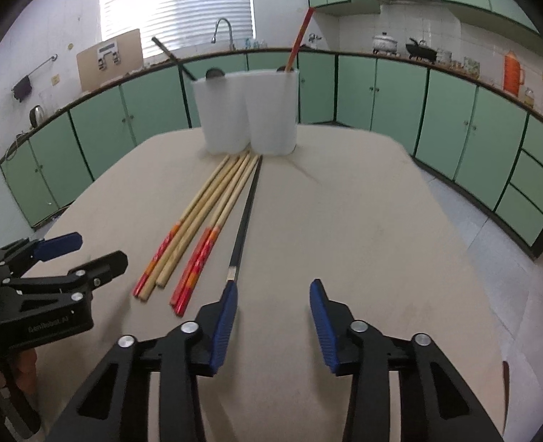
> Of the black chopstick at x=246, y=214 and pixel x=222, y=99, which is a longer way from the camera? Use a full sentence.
For the black chopstick at x=246, y=214 versus pixel x=222, y=99, the deeper object is pixel x=222, y=99.
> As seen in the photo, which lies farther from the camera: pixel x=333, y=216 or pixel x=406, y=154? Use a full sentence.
Of the pair pixel x=333, y=216 and pixel x=406, y=154, the one farther out is pixel x=406, y=154.
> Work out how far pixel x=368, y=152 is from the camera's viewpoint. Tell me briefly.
In camera coordinates, pixel x=368, y=152 has a depth of 30.5 centimeters.
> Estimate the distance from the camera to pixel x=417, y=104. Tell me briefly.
The photo places pixel x=417, y=104 at a depth of 110.0 centimeters.
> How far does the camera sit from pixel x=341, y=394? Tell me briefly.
Along the camera's viewing axis, pixel x=341, y=394 is 8.5 centimeters out.
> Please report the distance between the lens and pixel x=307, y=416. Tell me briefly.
The camera sees pixel x=307, y=416 at a depth of 7.8 centimeters.
